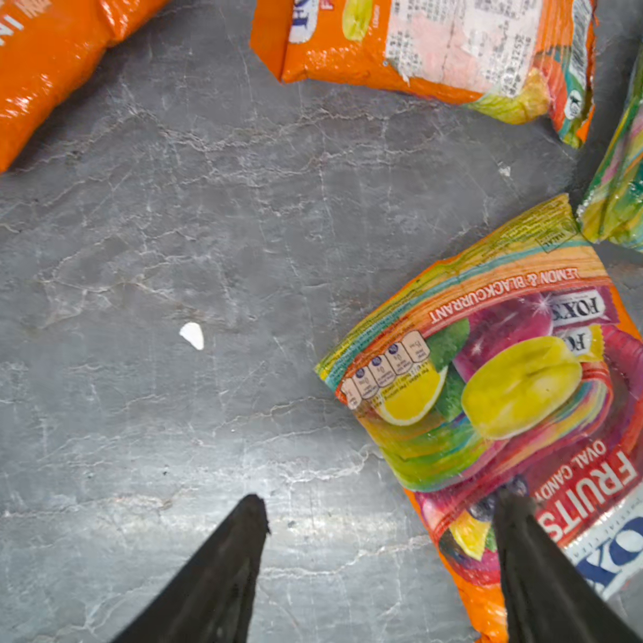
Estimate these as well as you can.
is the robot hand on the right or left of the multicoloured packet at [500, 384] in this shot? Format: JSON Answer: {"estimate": "left"}
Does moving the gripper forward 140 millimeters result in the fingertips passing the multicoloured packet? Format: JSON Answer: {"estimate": true}
